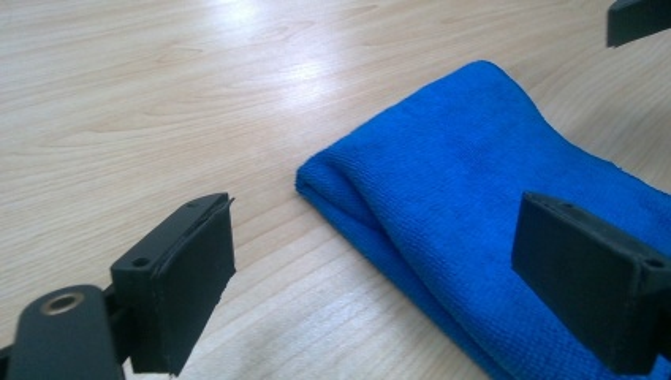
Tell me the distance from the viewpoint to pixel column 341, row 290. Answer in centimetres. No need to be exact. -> 15 cm
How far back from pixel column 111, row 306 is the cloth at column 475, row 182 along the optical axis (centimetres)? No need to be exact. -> 10 cm
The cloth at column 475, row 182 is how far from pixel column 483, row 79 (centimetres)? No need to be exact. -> 8 cm
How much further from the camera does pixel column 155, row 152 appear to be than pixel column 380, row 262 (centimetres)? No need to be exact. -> 4 cm
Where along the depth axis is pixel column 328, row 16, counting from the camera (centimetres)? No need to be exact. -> 30 cm
